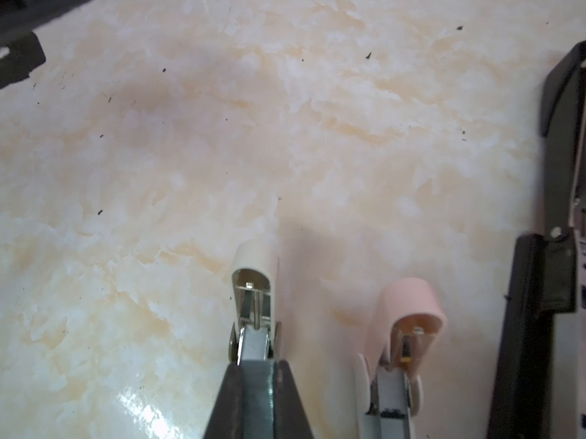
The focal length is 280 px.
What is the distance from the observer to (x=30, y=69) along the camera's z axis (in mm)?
138

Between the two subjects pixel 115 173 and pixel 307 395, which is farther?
pixel 115 173

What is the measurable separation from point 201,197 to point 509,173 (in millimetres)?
220

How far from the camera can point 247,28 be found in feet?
0.894

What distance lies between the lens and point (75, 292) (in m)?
0.181

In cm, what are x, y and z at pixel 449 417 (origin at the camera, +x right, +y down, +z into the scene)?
(8.3, 10.1, 16.2)

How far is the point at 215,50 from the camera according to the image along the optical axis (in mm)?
264

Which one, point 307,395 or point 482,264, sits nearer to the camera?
point 307,395

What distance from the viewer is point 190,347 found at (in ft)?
0.560

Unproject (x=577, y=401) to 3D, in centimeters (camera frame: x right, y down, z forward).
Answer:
(12.3, 7.5, 13.9)

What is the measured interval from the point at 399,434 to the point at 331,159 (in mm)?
162

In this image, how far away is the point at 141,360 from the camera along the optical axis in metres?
0.167

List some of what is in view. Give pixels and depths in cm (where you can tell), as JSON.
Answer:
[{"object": "cream stapler", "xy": [253, 298], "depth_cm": 13.2}, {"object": "pink stapler", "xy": [406, 336]}, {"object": "black stapler", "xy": [580, 229], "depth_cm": 17.2}]

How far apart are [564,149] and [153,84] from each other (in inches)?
12.44

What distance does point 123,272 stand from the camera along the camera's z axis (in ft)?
0.613

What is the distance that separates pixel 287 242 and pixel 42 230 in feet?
0.645

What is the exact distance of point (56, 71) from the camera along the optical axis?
10.17 inches

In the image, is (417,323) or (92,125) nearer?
(417,323)
